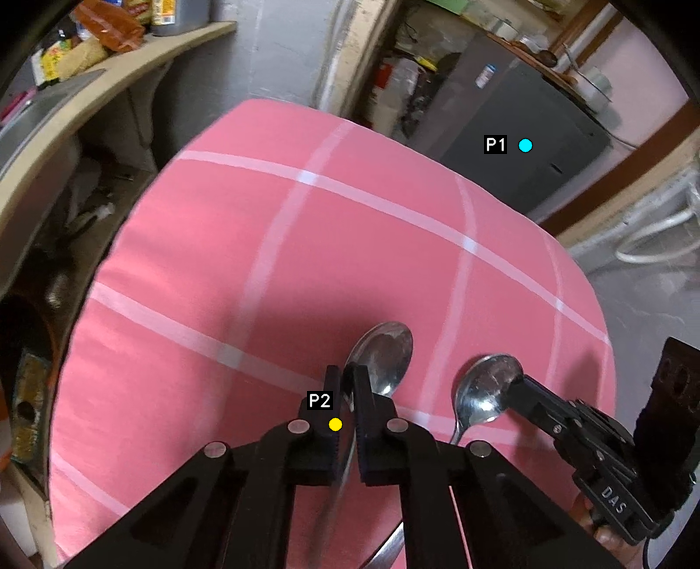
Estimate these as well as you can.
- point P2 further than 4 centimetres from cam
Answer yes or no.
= yes
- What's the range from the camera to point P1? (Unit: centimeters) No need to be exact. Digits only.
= 63
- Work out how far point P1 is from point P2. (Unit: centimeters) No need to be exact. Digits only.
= 100
